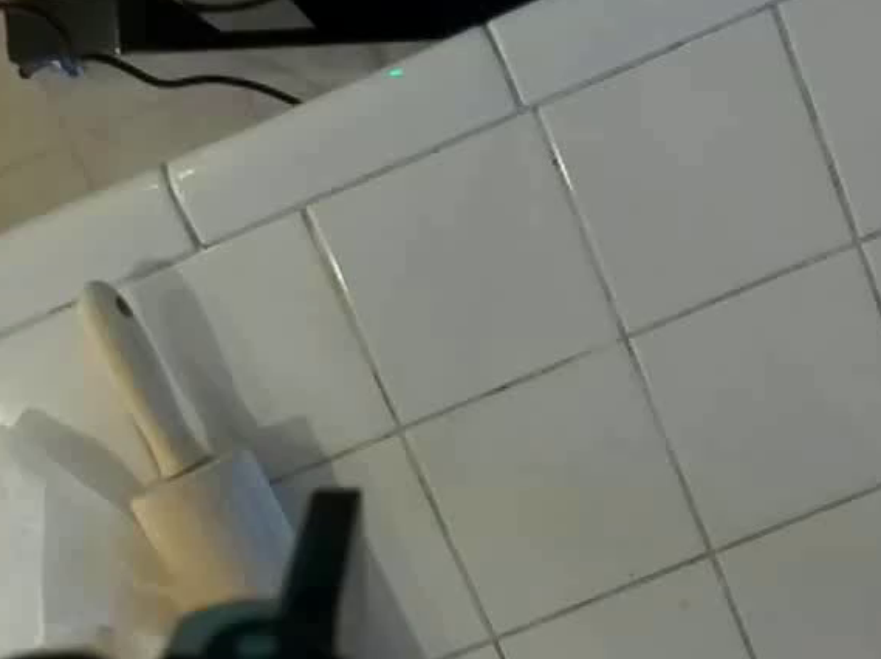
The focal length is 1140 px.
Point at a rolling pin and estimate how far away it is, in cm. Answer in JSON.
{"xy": [211, 514], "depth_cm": 48.4}
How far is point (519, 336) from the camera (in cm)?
52.4
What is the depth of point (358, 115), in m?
0.51
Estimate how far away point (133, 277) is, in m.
0.52
